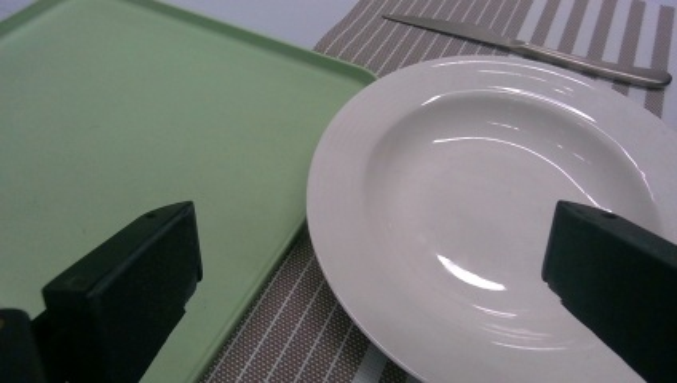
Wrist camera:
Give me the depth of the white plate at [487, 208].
About 8.3 in

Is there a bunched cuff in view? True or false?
False

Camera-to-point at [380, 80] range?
About 9.2 in

